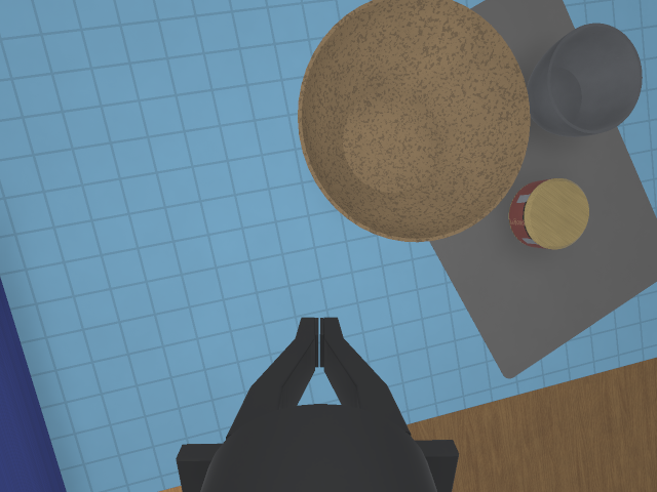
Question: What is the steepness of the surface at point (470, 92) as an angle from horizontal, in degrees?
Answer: 53

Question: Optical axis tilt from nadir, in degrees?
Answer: 8

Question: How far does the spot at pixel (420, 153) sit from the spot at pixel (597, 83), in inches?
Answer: 9.0

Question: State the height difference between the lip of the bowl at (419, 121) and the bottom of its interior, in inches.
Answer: 3.0

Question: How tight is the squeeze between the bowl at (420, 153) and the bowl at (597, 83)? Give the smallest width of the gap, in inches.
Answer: 1.8

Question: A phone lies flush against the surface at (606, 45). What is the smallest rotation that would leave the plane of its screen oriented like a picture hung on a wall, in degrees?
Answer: 8

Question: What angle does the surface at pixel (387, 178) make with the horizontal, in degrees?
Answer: 0

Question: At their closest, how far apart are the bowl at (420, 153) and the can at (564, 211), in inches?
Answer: 2.7

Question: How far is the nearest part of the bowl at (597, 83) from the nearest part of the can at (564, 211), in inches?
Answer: 1.8

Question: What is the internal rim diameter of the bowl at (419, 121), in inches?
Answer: 8.7

